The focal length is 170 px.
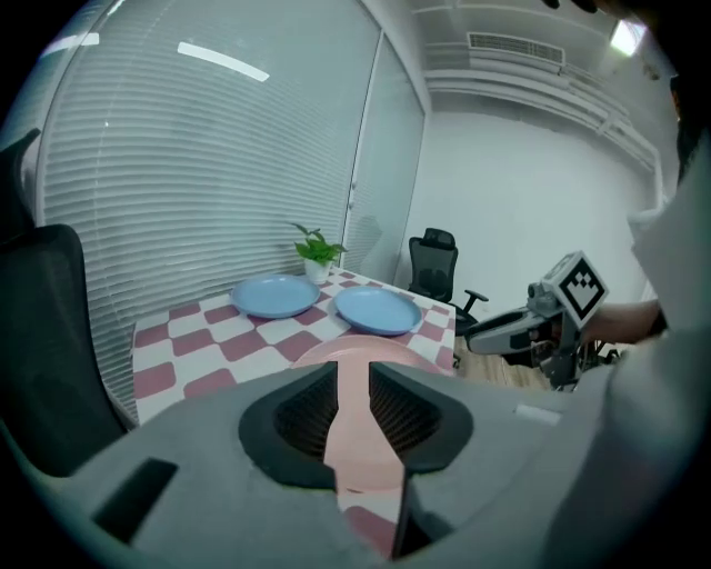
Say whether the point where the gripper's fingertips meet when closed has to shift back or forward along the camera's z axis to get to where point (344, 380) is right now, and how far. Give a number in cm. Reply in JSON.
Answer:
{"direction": "forward", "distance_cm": 14.8}

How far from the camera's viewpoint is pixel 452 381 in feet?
0.21

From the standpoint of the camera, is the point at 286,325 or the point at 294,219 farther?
the point at 294,219

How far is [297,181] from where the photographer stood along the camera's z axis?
1.853ft

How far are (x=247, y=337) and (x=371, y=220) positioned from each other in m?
1.02

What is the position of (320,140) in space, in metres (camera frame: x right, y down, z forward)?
(-0.144, -0.580, 0.563)

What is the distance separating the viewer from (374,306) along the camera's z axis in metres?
0.51

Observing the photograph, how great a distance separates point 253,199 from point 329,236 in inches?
16.42

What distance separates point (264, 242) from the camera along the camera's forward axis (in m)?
0.55

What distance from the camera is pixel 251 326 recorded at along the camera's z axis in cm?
34.3

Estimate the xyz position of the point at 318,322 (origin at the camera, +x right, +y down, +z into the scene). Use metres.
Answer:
(-0.092, 0.103, 0.403)

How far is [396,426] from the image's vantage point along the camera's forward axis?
2.74 inches

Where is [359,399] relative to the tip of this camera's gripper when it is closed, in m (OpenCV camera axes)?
(-0.002, 0.130, 0.118)

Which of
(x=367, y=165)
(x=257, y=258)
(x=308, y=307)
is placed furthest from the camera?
(x=367, y=165)

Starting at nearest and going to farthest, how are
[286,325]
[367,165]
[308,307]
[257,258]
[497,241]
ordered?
[286,325] < [308,307] < [257,258] < [367,165] < [497,241]

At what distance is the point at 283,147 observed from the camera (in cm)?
46.0

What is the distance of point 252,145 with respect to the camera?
14.85 inches

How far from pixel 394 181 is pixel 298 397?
4.864 feet

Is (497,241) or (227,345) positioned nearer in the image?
(227,345)

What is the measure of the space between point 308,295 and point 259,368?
0.929 ft

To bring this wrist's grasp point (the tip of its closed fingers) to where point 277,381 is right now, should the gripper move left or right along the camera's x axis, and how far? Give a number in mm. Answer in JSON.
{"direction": "left", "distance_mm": 49}

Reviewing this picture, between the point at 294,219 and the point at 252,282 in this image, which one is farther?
the point at 294,219

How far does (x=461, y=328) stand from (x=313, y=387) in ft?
4.40

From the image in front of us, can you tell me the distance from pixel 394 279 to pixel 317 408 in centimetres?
199.1

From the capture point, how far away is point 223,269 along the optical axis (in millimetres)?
445

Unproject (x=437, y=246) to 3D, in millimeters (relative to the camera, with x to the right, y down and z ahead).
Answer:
(773, -334, 1481)

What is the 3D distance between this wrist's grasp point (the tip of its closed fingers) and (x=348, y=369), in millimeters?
202
